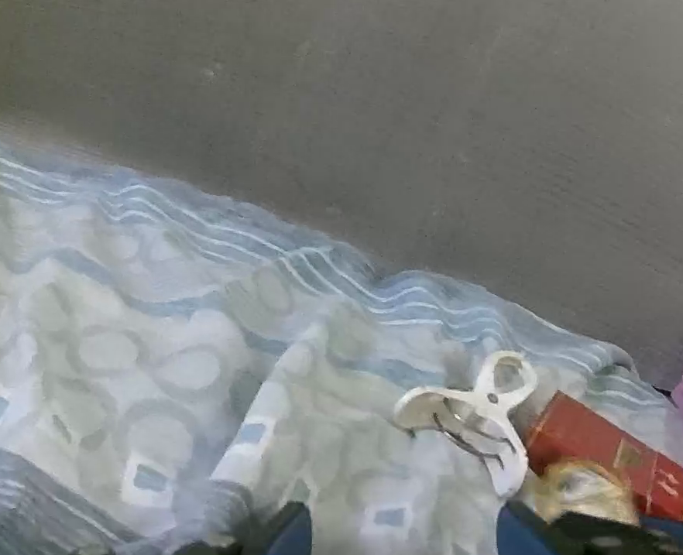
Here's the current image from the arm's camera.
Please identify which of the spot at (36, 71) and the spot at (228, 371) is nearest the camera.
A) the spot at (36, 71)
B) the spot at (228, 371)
B) the spot at (228, 371)
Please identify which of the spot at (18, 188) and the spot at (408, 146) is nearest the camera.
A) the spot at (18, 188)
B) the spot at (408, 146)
A) the spot at (18, 188)
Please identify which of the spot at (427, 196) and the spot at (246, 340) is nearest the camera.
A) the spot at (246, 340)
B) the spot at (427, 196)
A) the spot at (246, 340)
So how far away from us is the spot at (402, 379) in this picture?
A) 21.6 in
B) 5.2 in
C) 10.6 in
C) 10.6 in
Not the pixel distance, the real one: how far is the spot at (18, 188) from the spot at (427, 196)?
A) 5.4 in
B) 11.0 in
B) 11.0 in
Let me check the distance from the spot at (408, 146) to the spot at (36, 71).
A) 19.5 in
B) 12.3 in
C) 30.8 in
B) 12.3 in
